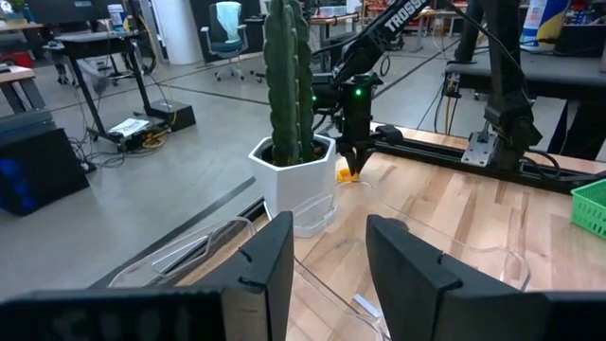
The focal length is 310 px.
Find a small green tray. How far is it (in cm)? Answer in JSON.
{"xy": [588, 194], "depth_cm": 51.3}
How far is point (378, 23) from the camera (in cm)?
51.2
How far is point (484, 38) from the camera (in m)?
1.096
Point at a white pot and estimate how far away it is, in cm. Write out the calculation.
Position in the image: (297, 186)
Opposite edges: (260, 186), (335, 186)
Size in the image = 335 − 260 = 75 px
True size ≈ 12.3 cm
Depth = focal length × true size ÷ size in the image = 310 × 12.3 ÷ 75 = 50.8 cm
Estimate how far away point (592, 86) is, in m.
0.755
